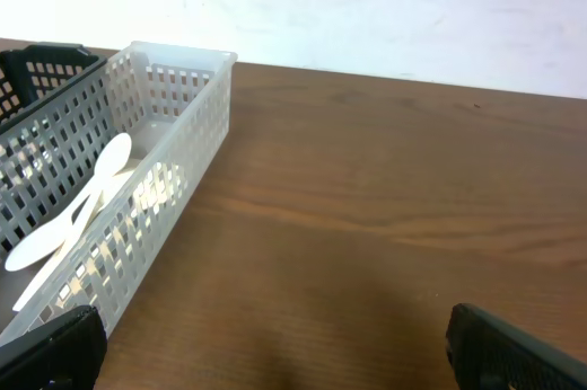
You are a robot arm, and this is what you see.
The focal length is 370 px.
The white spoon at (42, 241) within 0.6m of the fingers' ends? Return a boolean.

True

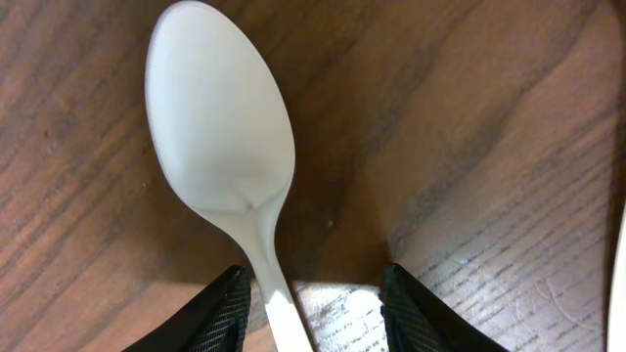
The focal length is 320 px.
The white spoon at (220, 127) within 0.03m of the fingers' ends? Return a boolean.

False

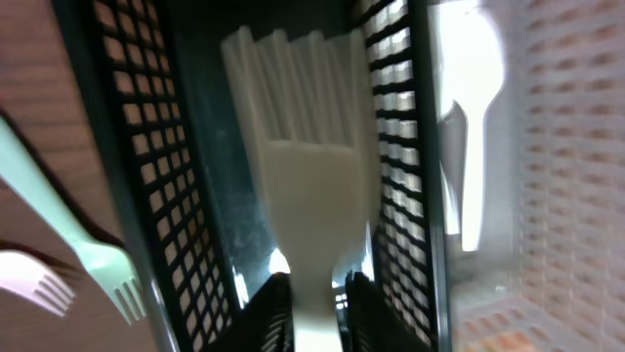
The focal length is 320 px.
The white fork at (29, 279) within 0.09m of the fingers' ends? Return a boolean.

False

